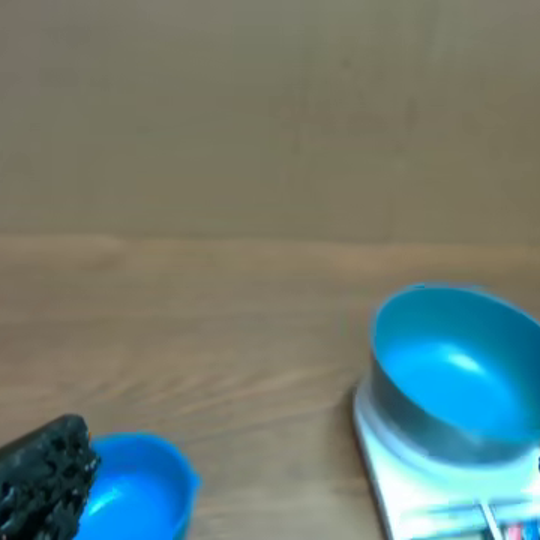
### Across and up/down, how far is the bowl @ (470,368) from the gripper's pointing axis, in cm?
right 13.1 / down 21.0

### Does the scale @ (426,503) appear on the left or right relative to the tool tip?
right

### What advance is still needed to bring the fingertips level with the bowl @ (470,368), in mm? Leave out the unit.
299

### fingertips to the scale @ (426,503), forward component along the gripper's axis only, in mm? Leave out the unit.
175

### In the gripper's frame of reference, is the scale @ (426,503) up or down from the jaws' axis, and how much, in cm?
down 23.8

